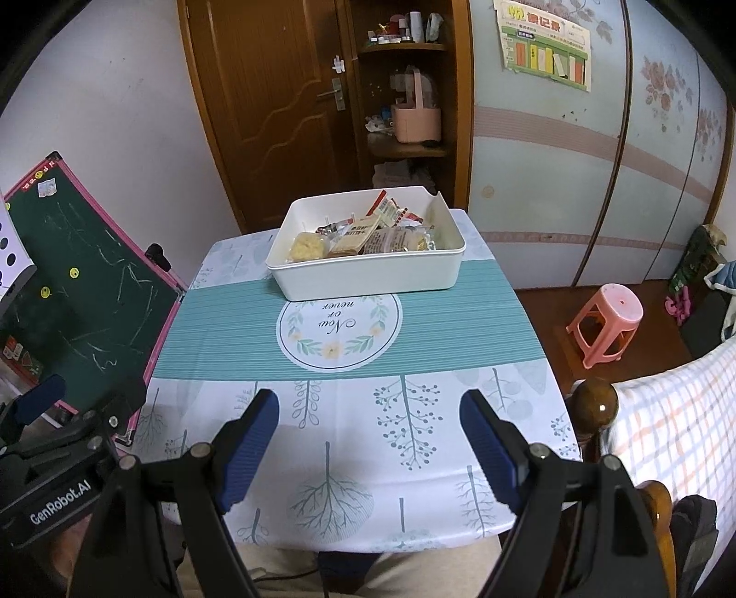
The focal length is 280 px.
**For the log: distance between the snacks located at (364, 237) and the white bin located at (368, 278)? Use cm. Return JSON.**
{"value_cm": 8.1}

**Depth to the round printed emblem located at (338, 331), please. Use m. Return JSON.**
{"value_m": 0.423}

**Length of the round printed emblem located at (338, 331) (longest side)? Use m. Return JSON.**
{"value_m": 0.190}

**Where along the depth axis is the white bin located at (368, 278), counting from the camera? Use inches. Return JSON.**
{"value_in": 17.0}

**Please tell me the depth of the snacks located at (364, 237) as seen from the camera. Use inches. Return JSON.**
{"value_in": 18.2}

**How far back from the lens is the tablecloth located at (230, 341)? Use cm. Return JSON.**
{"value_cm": 43.2}

